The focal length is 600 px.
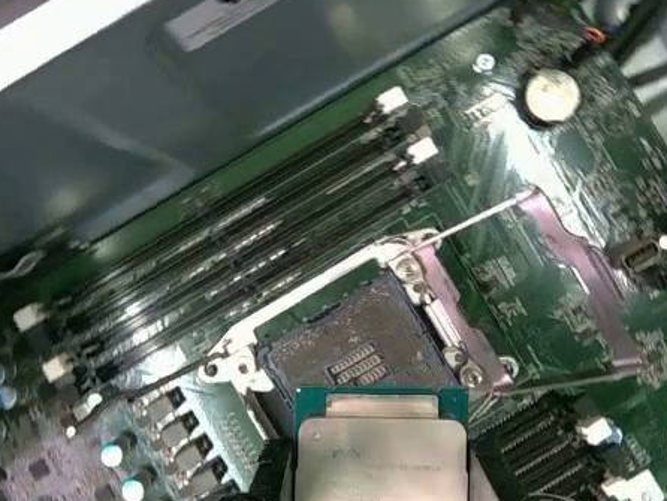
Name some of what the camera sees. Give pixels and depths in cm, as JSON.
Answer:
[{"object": "cpu", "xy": [379, 494], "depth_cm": 15.1}, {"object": "open black socket", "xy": [352, 349], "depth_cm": 22.0}]

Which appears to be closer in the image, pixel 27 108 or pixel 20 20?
pixel 20 20

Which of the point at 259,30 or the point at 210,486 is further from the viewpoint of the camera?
the point at 210,486

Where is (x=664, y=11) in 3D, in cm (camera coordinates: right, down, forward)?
(13.1, -9.5, 22.6)

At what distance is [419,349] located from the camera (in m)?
0.219

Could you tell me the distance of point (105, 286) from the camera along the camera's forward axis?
0.222m

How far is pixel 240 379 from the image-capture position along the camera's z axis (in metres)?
0.220

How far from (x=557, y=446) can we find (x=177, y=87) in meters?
0.179

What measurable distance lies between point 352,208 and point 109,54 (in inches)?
5.01

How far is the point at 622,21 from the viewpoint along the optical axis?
230 millimetres

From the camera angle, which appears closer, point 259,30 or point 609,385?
point 259,30

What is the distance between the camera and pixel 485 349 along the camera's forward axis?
21.1 centimetres

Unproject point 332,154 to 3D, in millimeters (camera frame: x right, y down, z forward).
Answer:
(0, -35, 218)

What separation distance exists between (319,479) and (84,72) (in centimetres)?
10.9

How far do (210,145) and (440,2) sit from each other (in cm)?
8.7

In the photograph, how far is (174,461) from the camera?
223 millimetres

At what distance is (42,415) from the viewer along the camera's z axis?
22.5cm

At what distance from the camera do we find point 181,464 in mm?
220
